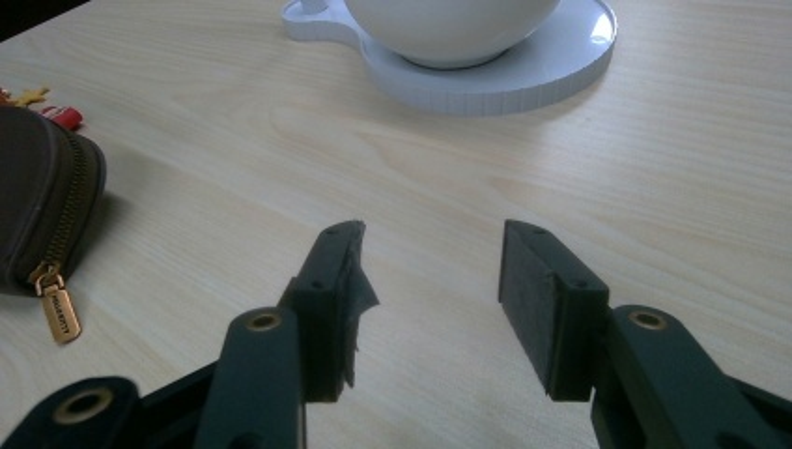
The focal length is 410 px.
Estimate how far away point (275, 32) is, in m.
0.34
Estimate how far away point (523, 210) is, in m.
0.18
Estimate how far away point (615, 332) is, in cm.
6.7
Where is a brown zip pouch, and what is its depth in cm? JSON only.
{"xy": [51, 159], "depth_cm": 19.2}
